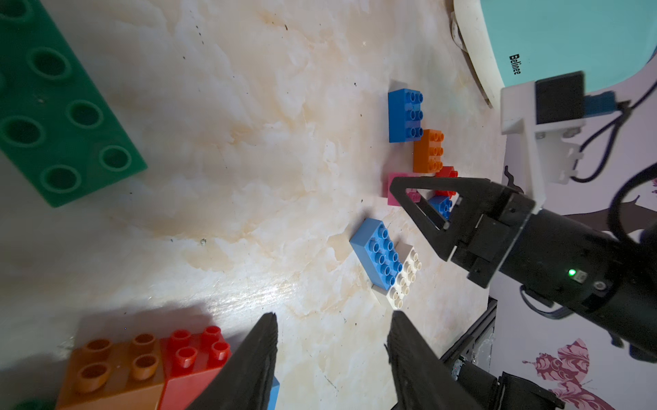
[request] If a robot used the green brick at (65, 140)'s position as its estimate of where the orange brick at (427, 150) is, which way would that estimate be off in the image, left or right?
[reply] left
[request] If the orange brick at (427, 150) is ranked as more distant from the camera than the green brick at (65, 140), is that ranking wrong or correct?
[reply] correct
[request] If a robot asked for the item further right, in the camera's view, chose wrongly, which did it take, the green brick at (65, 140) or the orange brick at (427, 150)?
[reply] the green brick
